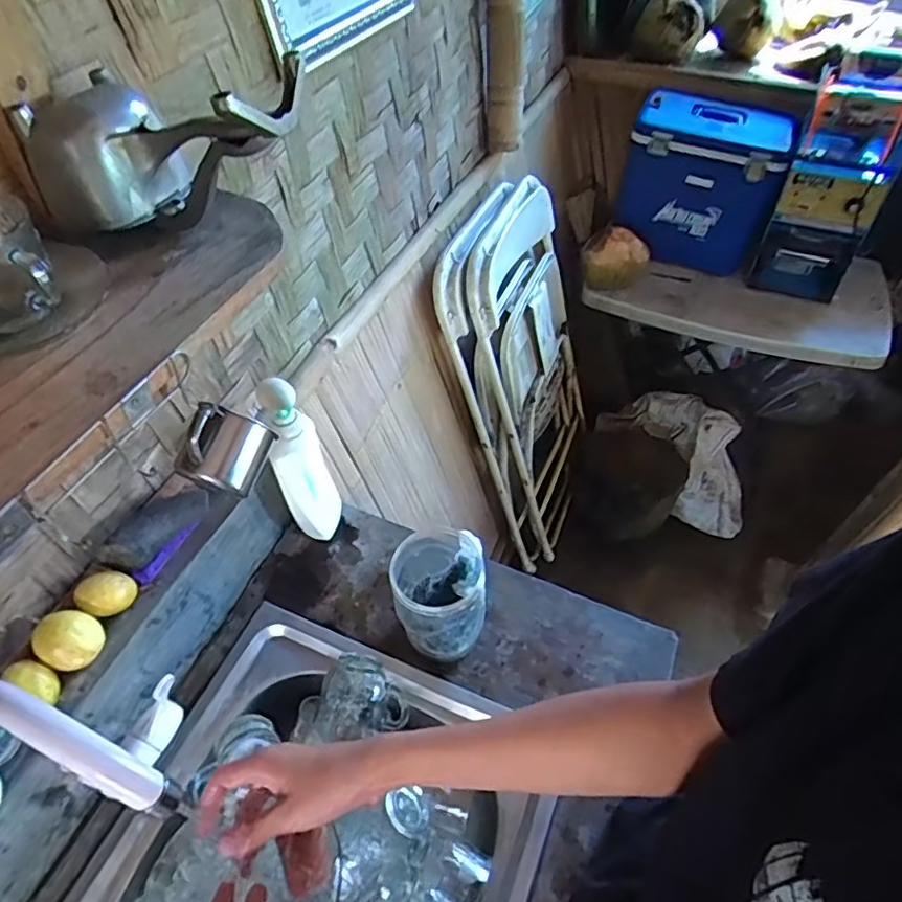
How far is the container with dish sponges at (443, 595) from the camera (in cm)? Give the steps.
Edge pixels: (437, 529), (437, 661)
Actual span ≈ 15.0 cm
Apparent span = 661 - 529 = 132 px
Focal length ≈ 610 px
Depth = focal length * actual span / apparent span = 610 * 15.0 / 132 = 69.3 cm
